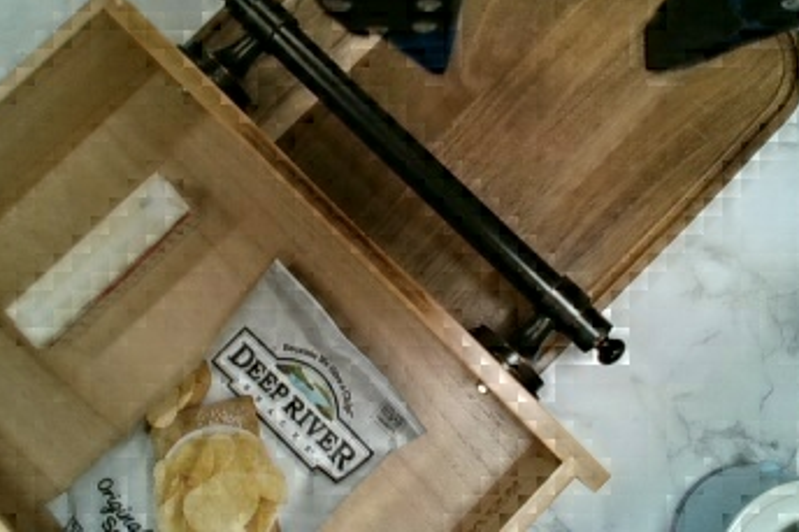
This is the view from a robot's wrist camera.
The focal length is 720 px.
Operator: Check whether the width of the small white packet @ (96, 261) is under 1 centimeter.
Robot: No.
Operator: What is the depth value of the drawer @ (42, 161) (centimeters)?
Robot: 43.3 centimeters.
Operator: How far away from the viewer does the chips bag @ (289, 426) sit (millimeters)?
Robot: 388 millimeters.
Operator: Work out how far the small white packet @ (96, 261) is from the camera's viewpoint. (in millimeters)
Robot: 401 millimeters.
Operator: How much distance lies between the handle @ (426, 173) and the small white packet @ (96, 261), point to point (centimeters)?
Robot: 19.1 centimeters.
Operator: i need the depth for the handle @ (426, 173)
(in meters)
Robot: 0.383 meters.
